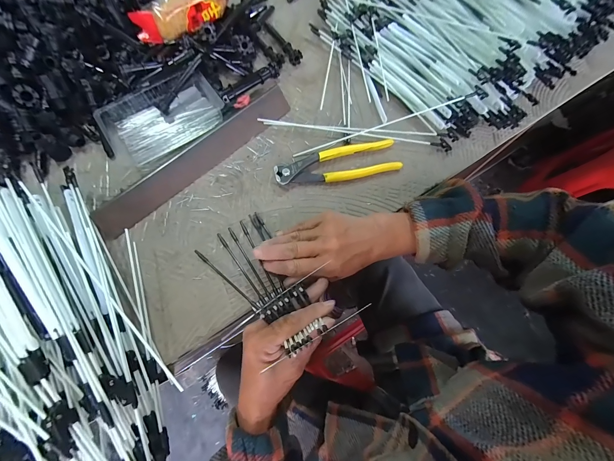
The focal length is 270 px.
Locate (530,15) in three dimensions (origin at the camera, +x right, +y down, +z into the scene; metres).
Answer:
(0.288, -0.278, 0.349)

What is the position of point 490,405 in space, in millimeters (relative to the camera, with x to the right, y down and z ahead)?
(155, 149, 230)

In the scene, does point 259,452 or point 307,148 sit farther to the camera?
point 307,148

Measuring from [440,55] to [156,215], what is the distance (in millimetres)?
439

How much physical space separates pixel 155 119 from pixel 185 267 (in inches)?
8.44

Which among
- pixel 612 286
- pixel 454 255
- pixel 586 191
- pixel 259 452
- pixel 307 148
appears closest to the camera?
pixel 612 286

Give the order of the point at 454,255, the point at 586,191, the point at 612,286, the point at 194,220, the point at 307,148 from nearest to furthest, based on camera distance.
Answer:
the point at 612,286 → the point at 454,255 → the point at 194,220 → the point at 307,148 → the point at 586,191

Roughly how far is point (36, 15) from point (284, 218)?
417 millimetres

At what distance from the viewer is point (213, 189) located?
347 millimetres

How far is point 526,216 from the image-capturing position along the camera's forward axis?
273mm

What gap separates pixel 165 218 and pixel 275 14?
388 millimetres

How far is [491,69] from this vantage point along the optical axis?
35.6 cm

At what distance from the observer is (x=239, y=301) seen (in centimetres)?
30.5

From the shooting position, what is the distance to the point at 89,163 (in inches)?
13.94

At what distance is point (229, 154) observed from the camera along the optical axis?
364 mm

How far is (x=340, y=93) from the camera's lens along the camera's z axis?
0.399 m

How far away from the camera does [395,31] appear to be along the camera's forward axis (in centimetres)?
39.9

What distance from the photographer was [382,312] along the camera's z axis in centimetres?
49.9

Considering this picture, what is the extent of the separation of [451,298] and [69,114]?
129.4cm

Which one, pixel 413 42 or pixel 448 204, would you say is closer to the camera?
pixel 448 204

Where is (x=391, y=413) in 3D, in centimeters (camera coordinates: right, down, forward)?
(11.9, 25.7, 37.9)

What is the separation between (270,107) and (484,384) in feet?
1.299

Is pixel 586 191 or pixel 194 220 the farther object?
pixel 586 191
